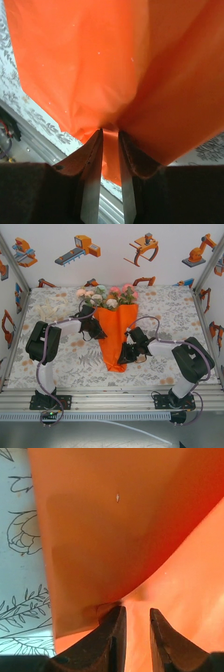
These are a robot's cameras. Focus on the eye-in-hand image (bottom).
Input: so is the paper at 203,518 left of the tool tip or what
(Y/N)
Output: N
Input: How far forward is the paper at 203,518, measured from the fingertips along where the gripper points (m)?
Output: The forward offset of the paper at 203,518 from the gripper's fingertips along the tool axis is 0.030 metres.
